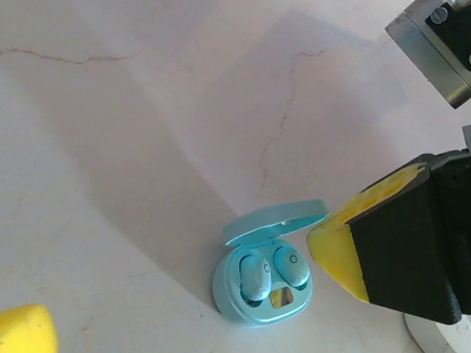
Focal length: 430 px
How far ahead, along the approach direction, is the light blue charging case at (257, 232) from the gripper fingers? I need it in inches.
Approx. 4.0in.
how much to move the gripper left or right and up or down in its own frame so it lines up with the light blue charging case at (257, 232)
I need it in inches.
0.1in to the left, then 1.8in down.
